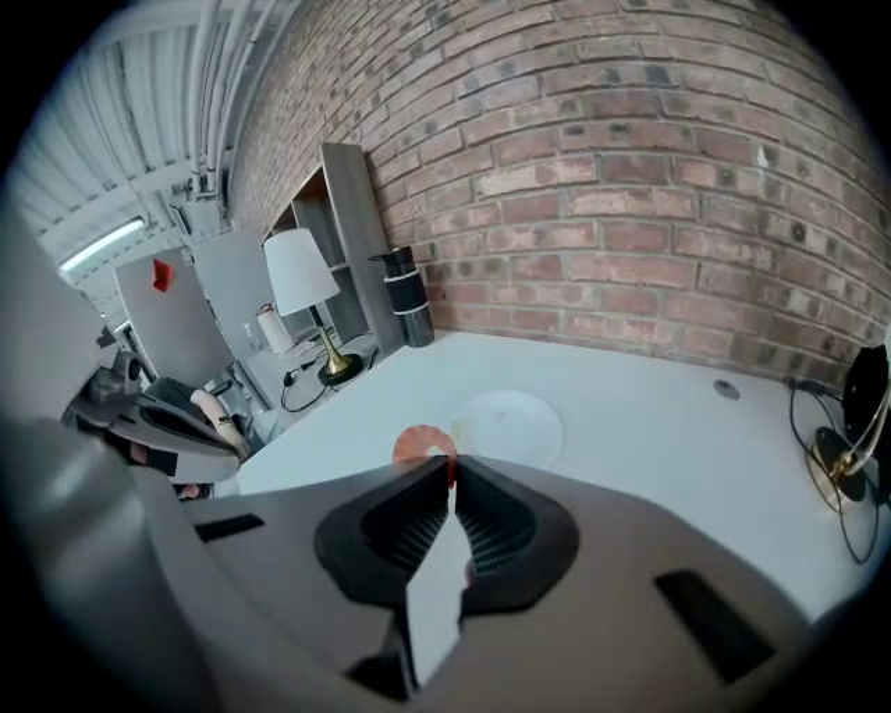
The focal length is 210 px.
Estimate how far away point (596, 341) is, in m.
0.385
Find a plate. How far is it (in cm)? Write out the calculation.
Location: (508, 426)
Edge pixels: (455, 415), (563, 435)
Span in the image = √((563 − 455)² + (435 − 415)²) = 110 px
Physical span ≈ 15.1 cm
Distance from the camera = focal length × physical span ÷ span in the image = 210 × 15.1 ÷ 110 = 28.8 cm
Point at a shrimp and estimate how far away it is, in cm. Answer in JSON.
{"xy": [419, 443], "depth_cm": 11.6}
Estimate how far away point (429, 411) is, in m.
0.338
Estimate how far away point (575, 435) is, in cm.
24.4
